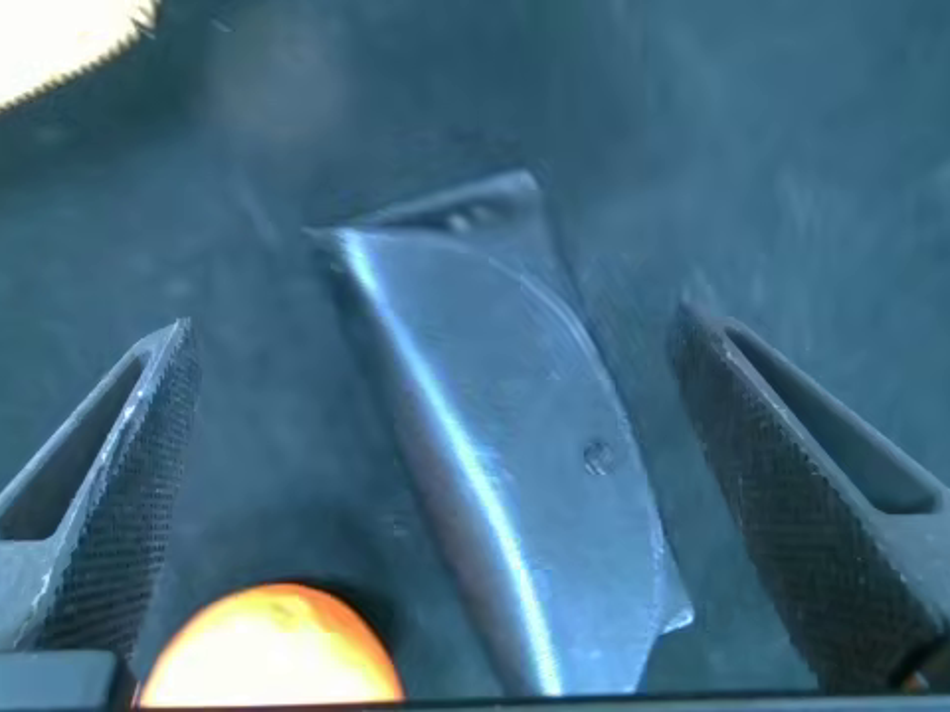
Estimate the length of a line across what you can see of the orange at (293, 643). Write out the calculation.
Actual span ≈ 5.9 cm
Edges: (167, 647), (379, 641)
Span in pixels = √((379 − 167)² + (647 − 641)²) = 212 px
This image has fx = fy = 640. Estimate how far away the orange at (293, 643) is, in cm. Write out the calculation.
Depth = focal length × actual span ÷ span in pixels = 640 × 5.9 ÷ 212 = 17.8 cm
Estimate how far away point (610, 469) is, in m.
0.17
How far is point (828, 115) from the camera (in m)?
0.20
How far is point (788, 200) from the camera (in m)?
0.20
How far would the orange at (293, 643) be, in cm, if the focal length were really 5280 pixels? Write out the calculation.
Depth = focal length × actual span ÷ span in pixels = 5280 × 5.9 ÷ 212 = 146.9 cm
